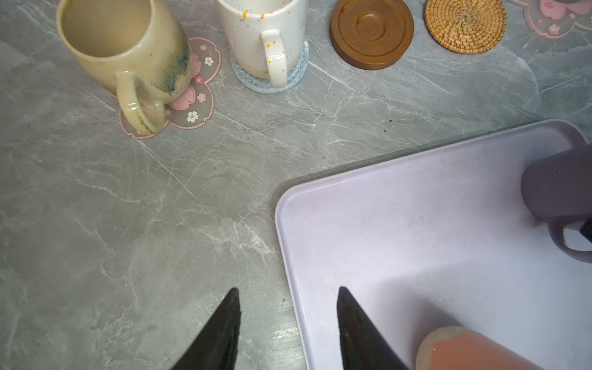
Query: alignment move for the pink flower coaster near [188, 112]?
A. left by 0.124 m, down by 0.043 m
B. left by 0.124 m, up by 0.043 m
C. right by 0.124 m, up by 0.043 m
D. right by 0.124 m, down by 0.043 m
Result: B.
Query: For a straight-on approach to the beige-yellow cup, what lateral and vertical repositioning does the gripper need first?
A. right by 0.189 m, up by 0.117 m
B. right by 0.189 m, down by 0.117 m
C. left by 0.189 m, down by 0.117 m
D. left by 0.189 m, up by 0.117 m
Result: D.
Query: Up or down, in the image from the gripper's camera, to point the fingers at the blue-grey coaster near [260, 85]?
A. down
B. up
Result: B.
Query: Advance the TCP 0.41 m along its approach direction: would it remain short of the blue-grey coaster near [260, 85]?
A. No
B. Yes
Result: A.
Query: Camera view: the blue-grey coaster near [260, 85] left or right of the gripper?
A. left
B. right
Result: A.
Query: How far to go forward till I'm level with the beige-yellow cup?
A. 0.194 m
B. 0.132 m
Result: A.
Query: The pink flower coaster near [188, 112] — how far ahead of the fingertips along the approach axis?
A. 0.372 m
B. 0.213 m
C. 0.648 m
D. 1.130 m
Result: B.
